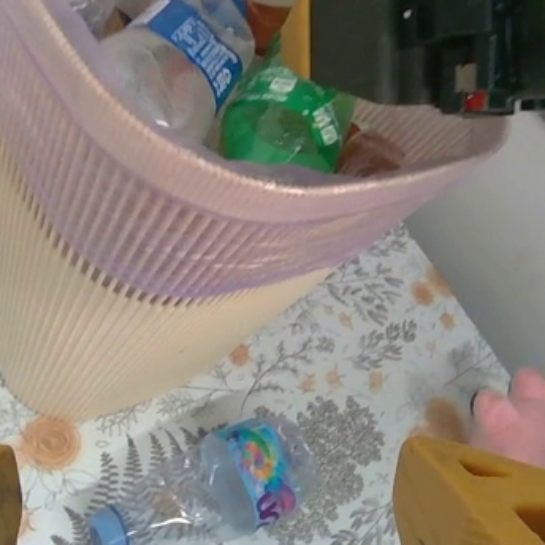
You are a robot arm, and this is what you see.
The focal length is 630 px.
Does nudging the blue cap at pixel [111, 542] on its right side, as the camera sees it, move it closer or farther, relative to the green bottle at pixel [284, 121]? farther
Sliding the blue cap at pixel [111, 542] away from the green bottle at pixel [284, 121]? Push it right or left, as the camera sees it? left
